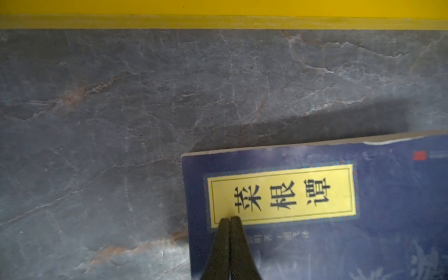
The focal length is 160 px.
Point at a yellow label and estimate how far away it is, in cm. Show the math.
Location: (305, 194)
Edges: (209, 202), (353, 189)
Size in pixels = √((353 − 209)² + (202 − 189)²) = 145 px
Physical size ≈ 9.6 cm
Depth = focal length × physical size ÷ size in pixels = 160 × 9.6 ÷ 145 = 10.6 cm
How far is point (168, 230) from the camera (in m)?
0.11
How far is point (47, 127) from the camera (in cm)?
10.2
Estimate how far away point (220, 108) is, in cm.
11.4
